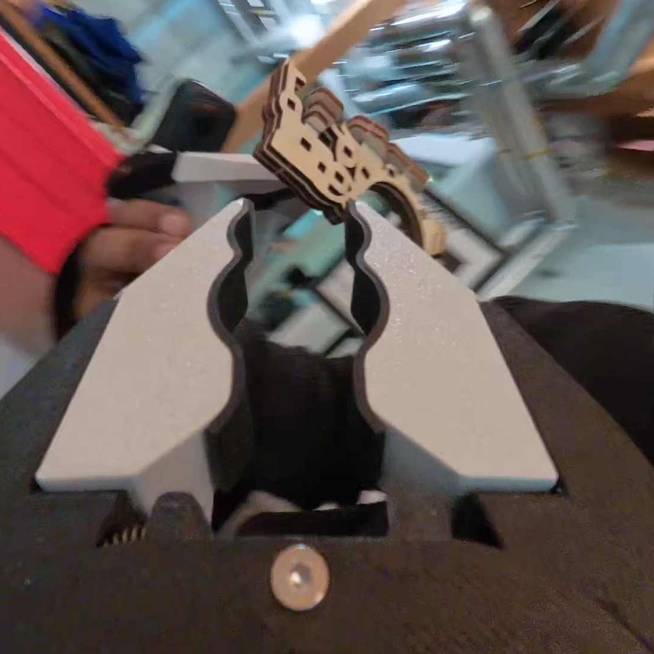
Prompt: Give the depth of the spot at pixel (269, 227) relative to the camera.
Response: Around 0.213 m.

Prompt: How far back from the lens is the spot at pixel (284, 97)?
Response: Around 0.139 m.

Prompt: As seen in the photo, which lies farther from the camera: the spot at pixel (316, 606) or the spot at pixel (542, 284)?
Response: The spot at pixel (542, 284).

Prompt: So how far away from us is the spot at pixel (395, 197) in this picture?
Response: Around 0.179 m.

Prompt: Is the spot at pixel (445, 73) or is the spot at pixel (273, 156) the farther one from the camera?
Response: The spot at pixel (445, 73).

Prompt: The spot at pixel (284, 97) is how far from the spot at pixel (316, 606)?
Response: Around 0.131 m.

